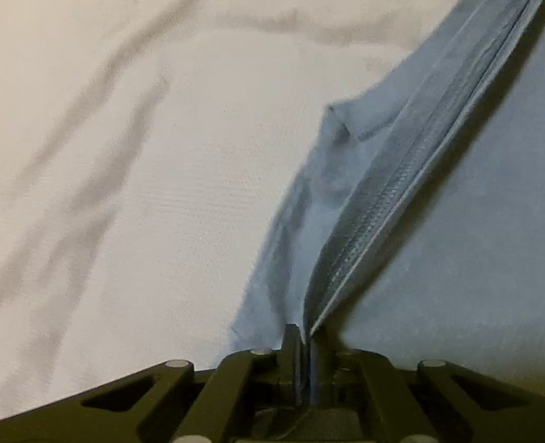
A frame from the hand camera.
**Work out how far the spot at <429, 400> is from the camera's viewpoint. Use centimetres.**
7.7

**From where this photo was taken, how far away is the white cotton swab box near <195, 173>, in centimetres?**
Not in frame

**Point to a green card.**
Can't see any green card

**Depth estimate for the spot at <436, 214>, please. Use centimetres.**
16.3

